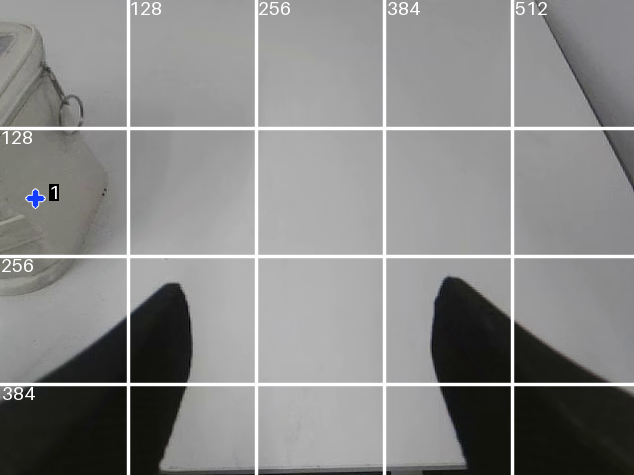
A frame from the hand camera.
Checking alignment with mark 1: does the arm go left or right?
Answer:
Left.
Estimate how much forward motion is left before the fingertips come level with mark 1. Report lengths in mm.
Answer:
206 mm.
